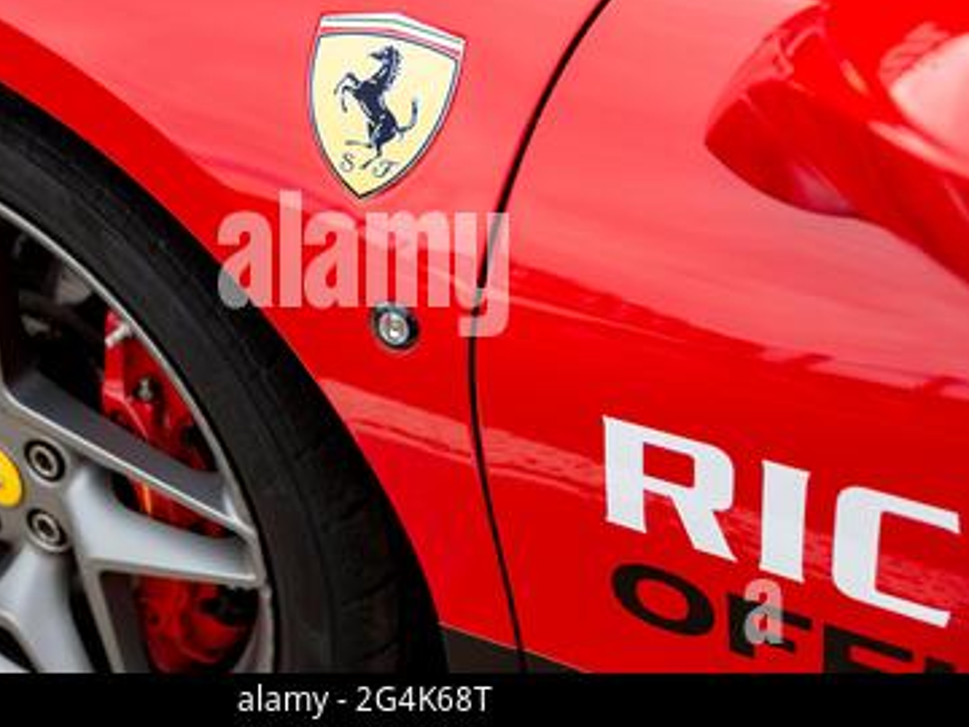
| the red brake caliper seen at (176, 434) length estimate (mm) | 300 |
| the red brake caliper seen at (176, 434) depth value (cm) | 179.3 |
